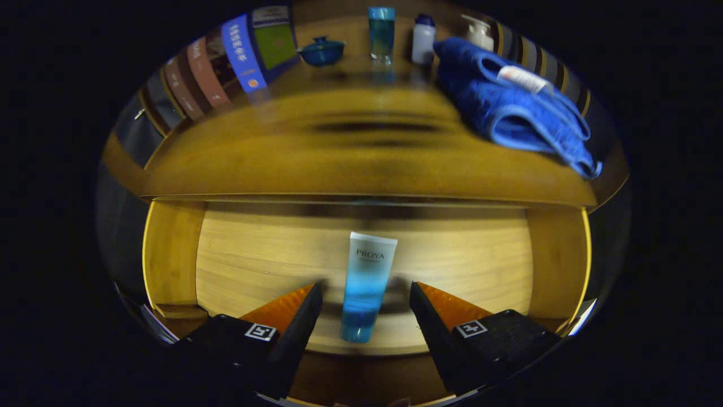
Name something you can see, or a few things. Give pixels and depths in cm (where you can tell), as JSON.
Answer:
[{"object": "counter", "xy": [316, 157], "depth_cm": 10.1}, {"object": "tube", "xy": [365, 285]}, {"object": "open drawer", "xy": [169, 254]}, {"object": "towel", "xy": [509, 108]}]

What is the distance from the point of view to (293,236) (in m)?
0.19

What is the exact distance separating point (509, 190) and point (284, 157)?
142mm

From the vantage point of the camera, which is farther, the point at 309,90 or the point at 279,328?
the point at 309,90

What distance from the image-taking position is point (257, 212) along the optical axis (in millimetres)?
201

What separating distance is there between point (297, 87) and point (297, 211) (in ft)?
0.54

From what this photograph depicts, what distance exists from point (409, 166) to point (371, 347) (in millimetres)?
205

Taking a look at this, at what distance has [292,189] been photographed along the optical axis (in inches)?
3.64

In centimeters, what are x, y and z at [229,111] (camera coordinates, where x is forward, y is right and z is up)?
(14.6, -16.8, 14.1)

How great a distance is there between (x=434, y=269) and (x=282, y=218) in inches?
7.07

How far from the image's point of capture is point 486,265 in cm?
17.6

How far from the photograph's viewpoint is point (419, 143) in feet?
0.34

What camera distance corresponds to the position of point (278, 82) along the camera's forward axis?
16.5 cm

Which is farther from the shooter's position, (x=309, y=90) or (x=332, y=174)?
(x=309, y=90)

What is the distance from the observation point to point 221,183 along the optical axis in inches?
3.84

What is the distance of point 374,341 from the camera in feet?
0.49

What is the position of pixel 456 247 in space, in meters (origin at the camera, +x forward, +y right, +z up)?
(0.186, 0.100, -0.046)

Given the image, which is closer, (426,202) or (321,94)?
(426,202)
